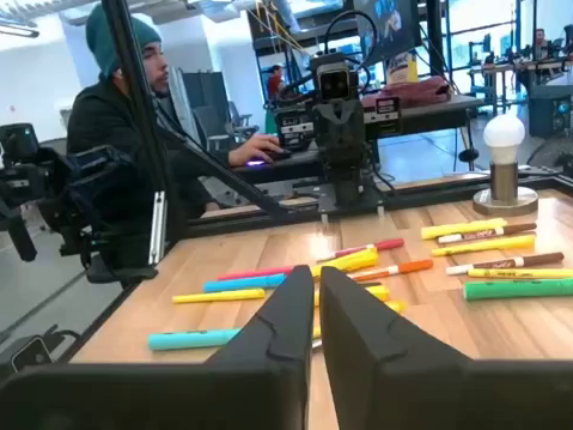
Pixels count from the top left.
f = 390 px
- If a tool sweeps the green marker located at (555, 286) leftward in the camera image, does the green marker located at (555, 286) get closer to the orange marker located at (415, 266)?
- yes
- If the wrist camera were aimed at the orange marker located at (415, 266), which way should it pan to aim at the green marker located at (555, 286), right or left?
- right
